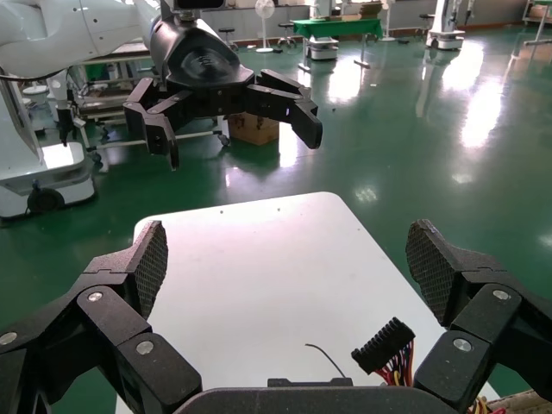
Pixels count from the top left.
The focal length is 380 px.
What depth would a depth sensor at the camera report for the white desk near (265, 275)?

about 82 cm

